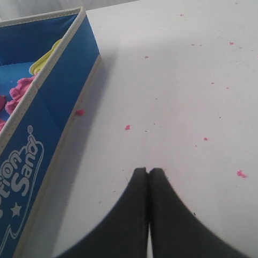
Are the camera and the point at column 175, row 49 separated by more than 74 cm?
No.
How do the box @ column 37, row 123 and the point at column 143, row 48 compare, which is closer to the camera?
The box @ column 37, row 123.
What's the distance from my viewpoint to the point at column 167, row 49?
45.0 cm.
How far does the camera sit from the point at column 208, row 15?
50.4 cm.
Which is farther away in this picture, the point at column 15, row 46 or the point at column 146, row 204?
The point at column 15, row 46.
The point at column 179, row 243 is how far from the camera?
6.5 cm.
